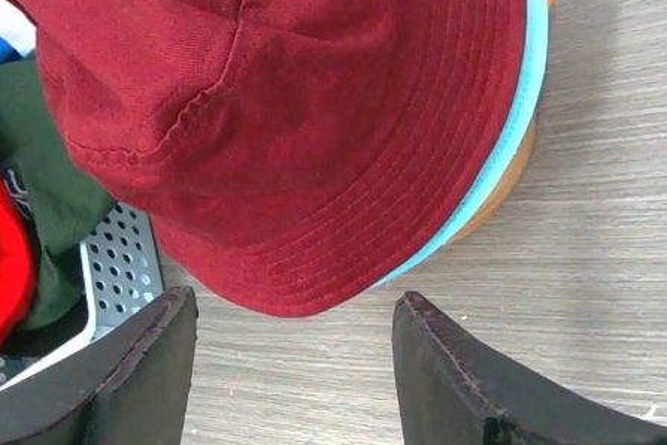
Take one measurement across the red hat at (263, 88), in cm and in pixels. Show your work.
Physical span ≈ 19.1 cm
Edges: (45, 88), (515, 88)
Apparent span = 515 − 45 = 470 px
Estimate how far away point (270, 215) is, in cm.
25.7
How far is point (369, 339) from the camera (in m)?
0.398
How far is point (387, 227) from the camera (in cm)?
27.5
